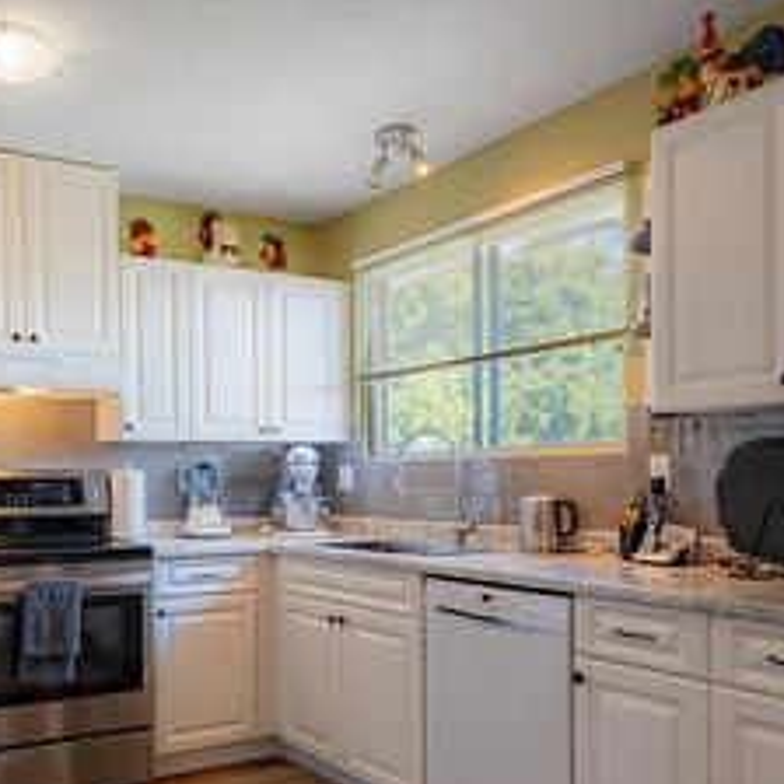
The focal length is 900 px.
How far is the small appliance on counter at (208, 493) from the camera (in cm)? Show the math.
Opposite edges: (200, 459), (209, 537)
Real size ≈ 36.7 cm
Apparent size = √((209 - 200)² + (537 - 459)²) = 79 px
Depth = focal length × real size / apparent size = 900 × 36.7 / 79 = 418.1 cm
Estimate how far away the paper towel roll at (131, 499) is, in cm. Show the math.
Opposite edges: (128, 466), (129, 541)
Real size ≈ 32.2 cm
Apparent size = √((129 - 128)² + (541 - 466)²) = 75 px
Depth = focal length × real size / apparent size = 900 × 32.2 / 75 = 386.4 cm
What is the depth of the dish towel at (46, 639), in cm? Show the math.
Opposite edges: (52, 579), (49, 685)
Real size ≈ 37.3 cm
Apparent size = √((52 - 49)² + (685 - 579)²) = 106 px
Depth = focal length × real size / apparent size = 900 × 37.3 / 106 = 316.7 cm
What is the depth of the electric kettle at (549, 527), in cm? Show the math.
Opposite edges: (519, 523), (578, 523)
Real size ≈ 20.7 cm
Apparent size = 578 - 519 = 59 px
Depth = focal length × real size / apparent size = 900 × 20.7 / 59 = 315.8 cm
